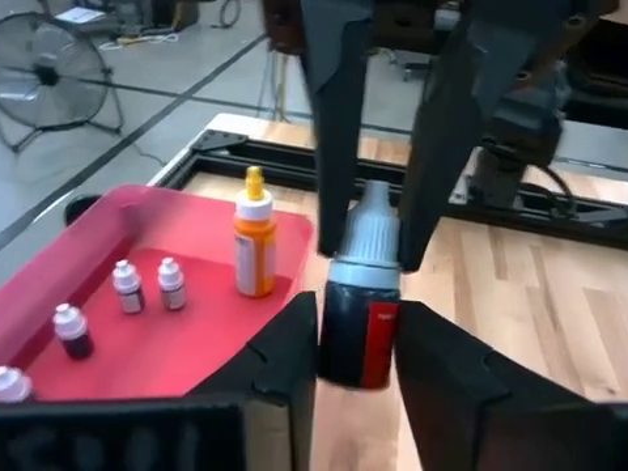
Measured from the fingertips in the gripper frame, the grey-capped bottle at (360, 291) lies 0 centimeters left, 1 centimeter up and 1 centimeter back.
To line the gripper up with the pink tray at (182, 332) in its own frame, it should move 12 centimeters left and 13 centimeters down.
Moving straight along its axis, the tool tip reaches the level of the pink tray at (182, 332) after 20 centimeters.
